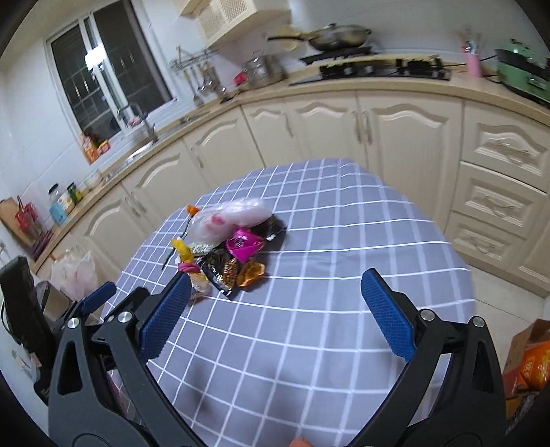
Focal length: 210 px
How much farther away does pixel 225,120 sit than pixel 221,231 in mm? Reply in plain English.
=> My estimate is 947 mm.
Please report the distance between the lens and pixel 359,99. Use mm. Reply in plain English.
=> Somewhere near 676 mm.
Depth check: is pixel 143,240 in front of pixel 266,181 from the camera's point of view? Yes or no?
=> no
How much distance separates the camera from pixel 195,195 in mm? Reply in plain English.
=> 1223 mm.
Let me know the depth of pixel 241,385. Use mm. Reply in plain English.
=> That's 149 mm.
